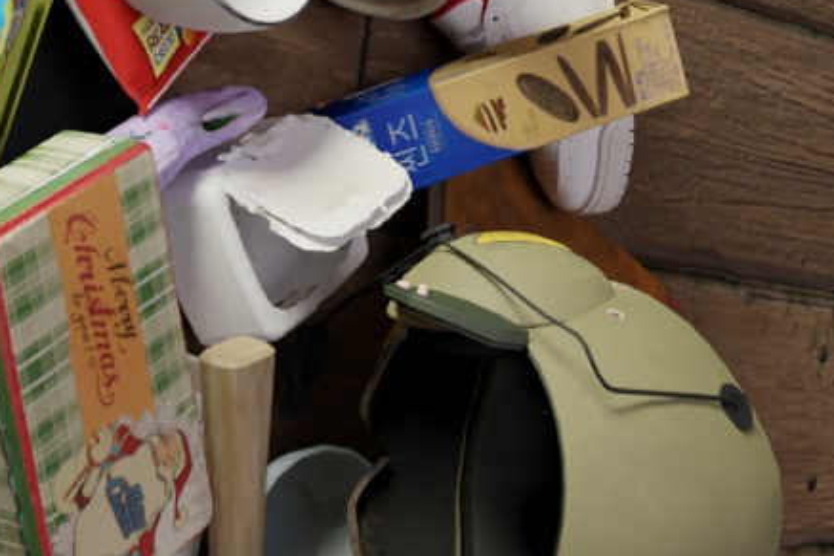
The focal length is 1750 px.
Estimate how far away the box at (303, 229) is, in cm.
90.7
